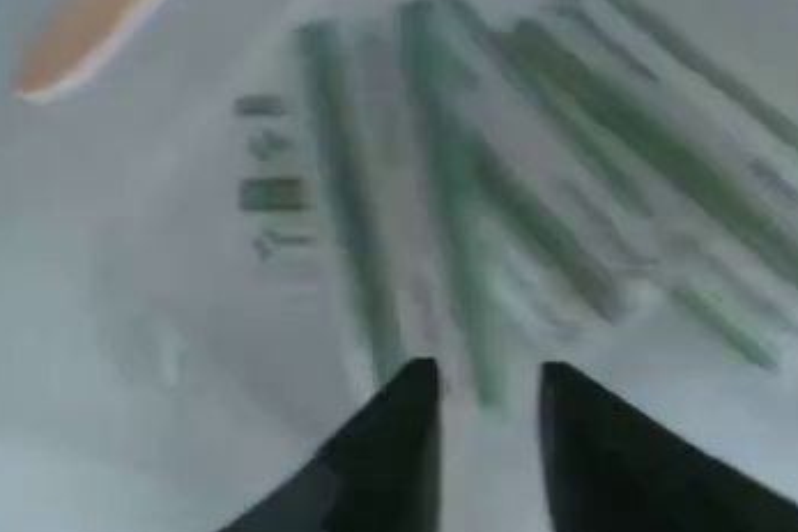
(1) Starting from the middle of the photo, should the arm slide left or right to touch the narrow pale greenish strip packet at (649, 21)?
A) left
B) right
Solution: B)
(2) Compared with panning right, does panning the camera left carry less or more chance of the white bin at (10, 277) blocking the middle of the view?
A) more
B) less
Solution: A)
